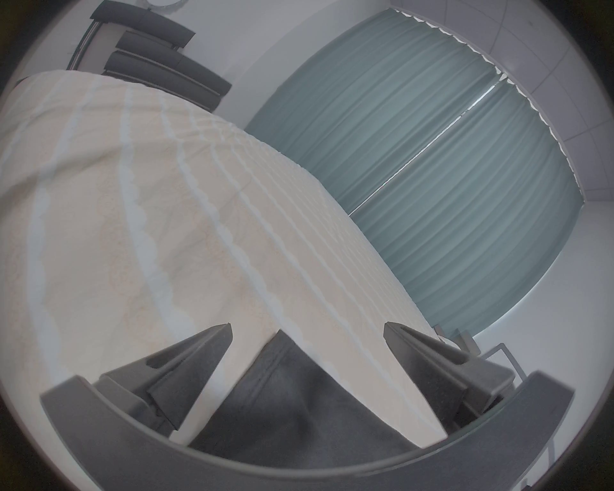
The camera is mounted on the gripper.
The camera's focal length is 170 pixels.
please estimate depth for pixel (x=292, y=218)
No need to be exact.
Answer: around 31 centimetres
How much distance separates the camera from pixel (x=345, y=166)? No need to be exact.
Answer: around 135 centimetres
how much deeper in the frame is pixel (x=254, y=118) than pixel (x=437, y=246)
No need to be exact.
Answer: around 52 centimetres
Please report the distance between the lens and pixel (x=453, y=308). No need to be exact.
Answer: around 112 centimetres
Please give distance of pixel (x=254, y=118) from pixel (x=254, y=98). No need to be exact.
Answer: around 26 centimetres
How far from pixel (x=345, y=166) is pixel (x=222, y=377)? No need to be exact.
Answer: around 155 centimetres
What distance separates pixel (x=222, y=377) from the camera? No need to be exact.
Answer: around 7 centimetres
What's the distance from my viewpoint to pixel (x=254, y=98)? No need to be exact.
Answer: around 143 centimetres
